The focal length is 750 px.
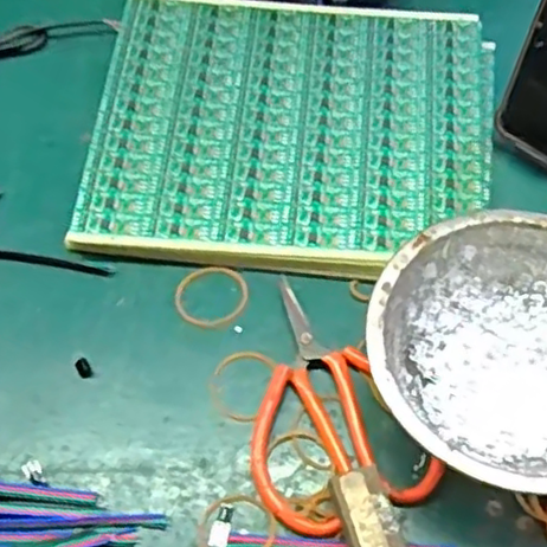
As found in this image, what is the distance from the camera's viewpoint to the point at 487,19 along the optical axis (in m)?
0.449

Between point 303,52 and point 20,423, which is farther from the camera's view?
point 303,52

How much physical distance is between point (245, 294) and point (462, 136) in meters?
0.137

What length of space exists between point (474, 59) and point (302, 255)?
0.514 feet

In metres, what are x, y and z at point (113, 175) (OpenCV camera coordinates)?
(-0.075, -0.045, 0.384)

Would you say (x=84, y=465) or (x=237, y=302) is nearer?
(x=84, y=465)

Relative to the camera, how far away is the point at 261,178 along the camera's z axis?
1.248 feet

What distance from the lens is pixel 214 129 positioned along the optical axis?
396 mm

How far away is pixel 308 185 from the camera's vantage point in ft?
1.237

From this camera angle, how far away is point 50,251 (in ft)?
1.231

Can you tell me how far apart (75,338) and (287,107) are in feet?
0.519

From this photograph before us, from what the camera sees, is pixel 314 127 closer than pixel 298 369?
No

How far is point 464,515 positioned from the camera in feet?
0.989

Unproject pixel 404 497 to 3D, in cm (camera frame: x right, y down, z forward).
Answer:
(5.4, 9.3, 30.0)

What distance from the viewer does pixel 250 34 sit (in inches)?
17.00

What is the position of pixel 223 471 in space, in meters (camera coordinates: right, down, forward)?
(-0.021, 0.084, 0.316)

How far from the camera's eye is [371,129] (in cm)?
39.3

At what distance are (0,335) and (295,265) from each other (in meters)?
0.136

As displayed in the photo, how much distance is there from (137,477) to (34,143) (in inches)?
7.25

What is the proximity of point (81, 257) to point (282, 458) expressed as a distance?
137mm

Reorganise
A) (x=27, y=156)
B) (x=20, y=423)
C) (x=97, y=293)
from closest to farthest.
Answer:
1. (x=20, y=423)
2. (x=97, y=293)
3. (x=27, y=156)

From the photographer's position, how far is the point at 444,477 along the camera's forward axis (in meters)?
0.310

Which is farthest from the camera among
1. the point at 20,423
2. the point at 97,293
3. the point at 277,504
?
the point at 97,293
